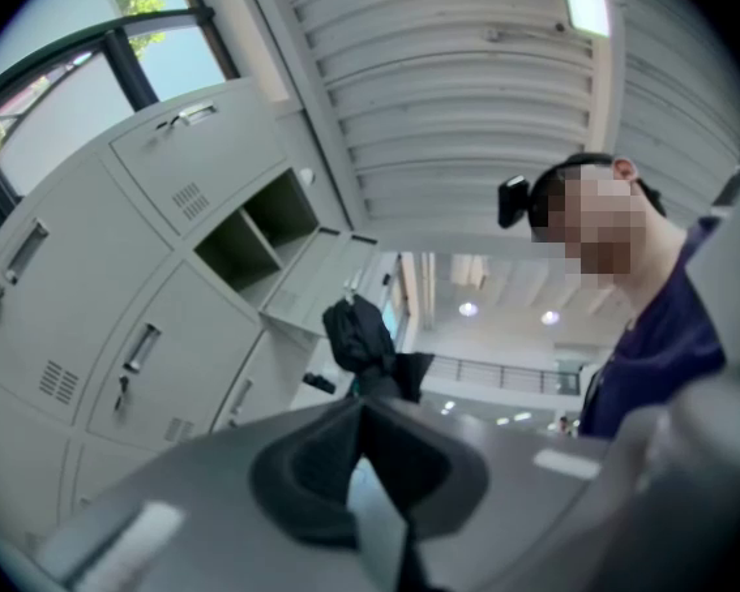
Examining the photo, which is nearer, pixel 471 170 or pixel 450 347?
pixel 471 170

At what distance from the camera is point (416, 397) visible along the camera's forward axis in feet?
0.592

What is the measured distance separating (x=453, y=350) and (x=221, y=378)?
603.2cm

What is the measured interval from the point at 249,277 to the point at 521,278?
494.5cm

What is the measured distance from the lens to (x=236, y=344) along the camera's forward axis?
0.455m

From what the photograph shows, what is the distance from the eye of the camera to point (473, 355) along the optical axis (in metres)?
5.302

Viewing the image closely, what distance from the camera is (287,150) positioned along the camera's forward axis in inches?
21.06

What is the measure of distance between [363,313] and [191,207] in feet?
1.436

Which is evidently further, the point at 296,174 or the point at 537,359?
the point at 537,359

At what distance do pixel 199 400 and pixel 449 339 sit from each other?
6119 millimetres

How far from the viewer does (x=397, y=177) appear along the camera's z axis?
5.060 ft

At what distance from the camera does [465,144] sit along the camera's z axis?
1141 millimetres

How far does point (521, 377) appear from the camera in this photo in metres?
5.126

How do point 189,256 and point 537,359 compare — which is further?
point 537,359

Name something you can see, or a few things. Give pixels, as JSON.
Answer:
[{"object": "ribbed ceiling", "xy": [465, 99]}, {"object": "strip light", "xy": [586, 0]}]

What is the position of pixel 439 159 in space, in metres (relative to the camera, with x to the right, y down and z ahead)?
(0.536, -1.045, 1.304)

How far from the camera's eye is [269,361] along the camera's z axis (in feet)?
1.810

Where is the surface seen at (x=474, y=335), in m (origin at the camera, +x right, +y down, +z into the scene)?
(3.099, 1.167, 5.425)
